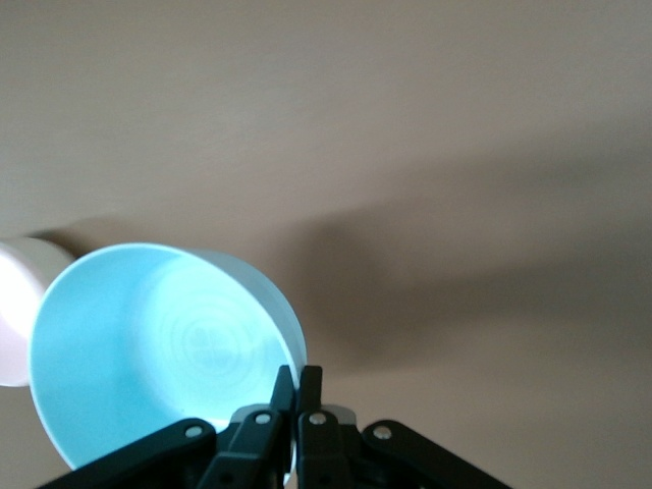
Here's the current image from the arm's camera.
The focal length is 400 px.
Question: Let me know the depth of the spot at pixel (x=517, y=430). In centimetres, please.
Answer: 28.3 cm

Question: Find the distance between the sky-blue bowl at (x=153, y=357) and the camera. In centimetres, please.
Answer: 19.1 cm

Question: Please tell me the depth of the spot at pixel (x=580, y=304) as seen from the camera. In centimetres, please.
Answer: 25.1 cm

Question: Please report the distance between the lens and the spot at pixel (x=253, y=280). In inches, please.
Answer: 6.1 in

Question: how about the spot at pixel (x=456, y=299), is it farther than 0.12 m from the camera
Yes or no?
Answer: yes

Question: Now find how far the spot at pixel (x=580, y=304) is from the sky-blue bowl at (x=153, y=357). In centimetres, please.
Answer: 25.5 cm

